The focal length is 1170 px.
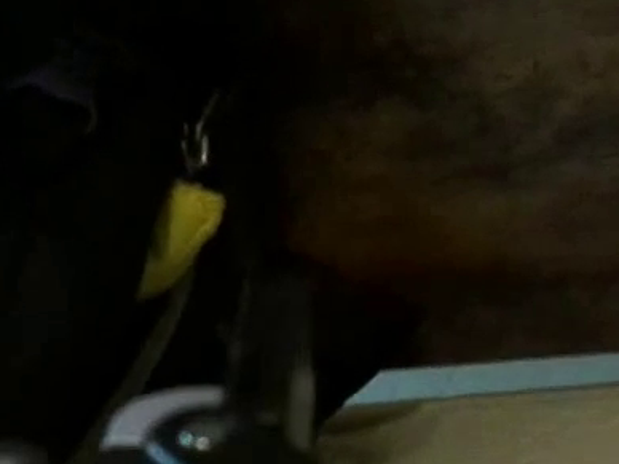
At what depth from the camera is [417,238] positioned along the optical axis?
43.2 cm

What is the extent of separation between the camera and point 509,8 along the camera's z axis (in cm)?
39.4

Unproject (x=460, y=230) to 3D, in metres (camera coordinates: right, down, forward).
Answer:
(0.056, -0.001, 0.425)

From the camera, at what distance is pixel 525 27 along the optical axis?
0.394 metres

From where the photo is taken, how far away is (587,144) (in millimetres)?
398

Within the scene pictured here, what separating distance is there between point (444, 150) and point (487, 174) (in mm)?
18

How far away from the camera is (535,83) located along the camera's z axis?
1.307 feet

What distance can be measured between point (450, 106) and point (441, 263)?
0.196 ft

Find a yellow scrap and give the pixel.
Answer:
(181, 239)

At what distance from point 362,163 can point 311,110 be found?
1.06 inches

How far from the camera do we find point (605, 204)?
40.2cm

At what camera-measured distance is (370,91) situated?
16.59 inches

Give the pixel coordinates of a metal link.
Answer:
[197, 139]

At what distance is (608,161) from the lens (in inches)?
15.63

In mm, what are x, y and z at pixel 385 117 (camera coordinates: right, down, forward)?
(28, -42, 422)

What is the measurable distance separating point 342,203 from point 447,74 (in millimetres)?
65
